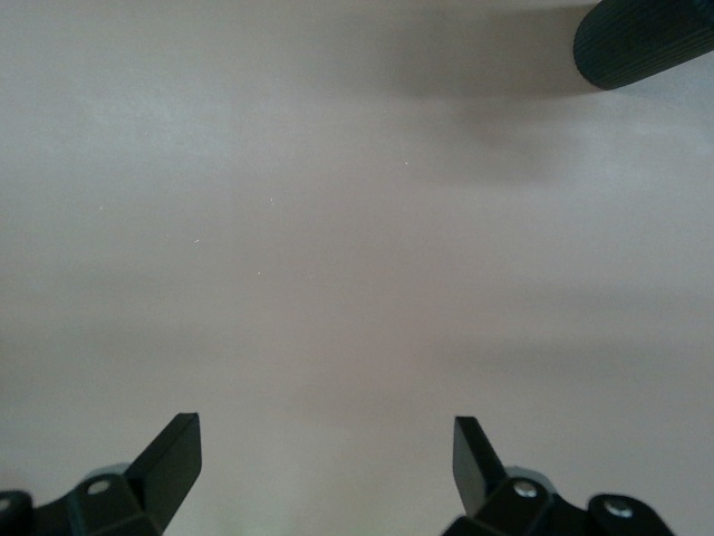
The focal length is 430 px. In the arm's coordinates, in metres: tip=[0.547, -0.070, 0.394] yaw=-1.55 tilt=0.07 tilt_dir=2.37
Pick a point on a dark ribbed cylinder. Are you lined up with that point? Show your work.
Dark ribbed cylinder: at (644, 42)
Going straight down, the gripper lands at: (362, 266)
Offset right in the image ≈ 0.244 m
Offset up in the image ≈ 0.214 m
Image right, in the arm's axes = (cos(yaw), sin(yaw)) = (cos(-1.55), sin(-1.55)) = (0.021, -1.000)
Image up, in the arm's axes = (-sin(yaw), cos(yaw)) = (1.000, 0.021)
Move = offset right * image right + offset up * image up = 0.244 * (0.021, -1.000) + 0.214 * (1.000, 0.021) = (0.219, -0.240) m
Target = tip + move = (0.547, -0.070) + (0.219, -0.240) = (0.766, -0.310) m
Length of the move = sqrt(0.219^2 + (-0.240)^2) = 0.325 m
Lined up (within 0.02 m)? 0.325 >= 0.02, so no
